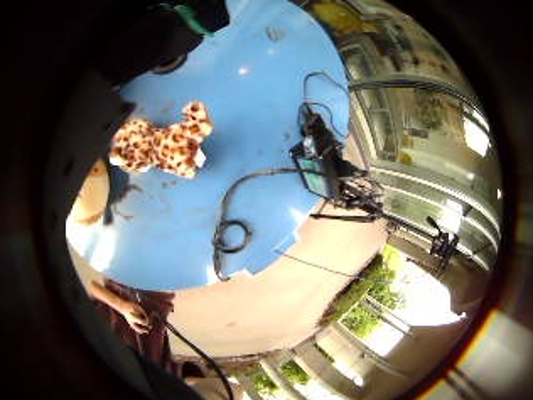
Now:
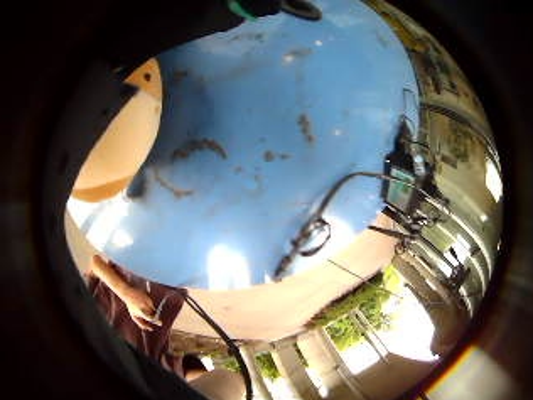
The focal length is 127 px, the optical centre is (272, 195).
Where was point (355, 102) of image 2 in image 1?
[231, 117]
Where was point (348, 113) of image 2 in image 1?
[225, 131]
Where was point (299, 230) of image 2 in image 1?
[215, 232]
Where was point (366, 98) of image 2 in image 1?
[248, 107]
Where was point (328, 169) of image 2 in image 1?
[219, 181]
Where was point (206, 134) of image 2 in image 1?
[132, 183]
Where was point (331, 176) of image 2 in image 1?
[225, 185]
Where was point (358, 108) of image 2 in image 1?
[237, 121]
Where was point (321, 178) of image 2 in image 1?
[215, 189]
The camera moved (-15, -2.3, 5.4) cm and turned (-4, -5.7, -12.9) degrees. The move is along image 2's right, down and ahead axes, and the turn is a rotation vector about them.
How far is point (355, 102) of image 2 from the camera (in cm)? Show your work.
Match in image 1: (231, 117)
Lens distortion: too large to triangulate
Depth ≈ 14.8 cm
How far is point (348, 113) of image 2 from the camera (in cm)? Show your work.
Match in image 1: (225, 131)
Lens distortion: too large to triangulate
Depth ≈ 15.3 cm
